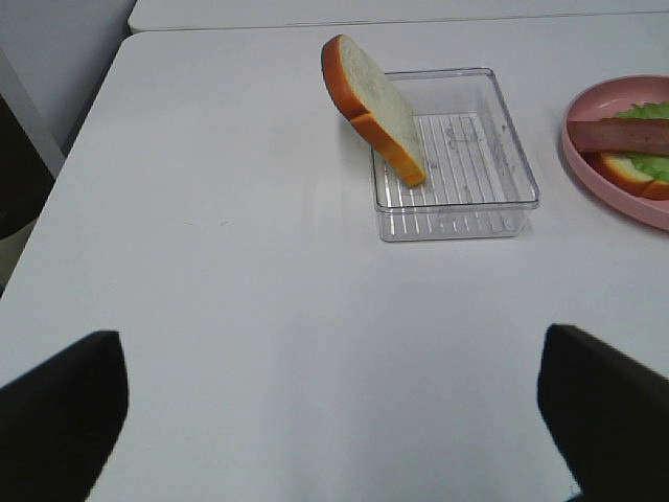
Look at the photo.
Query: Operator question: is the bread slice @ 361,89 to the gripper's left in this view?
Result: No.
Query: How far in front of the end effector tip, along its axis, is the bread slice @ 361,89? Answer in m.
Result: The remaining forward travel before the fingers are even with the bread slice @ 361,89 is 0.346 m.
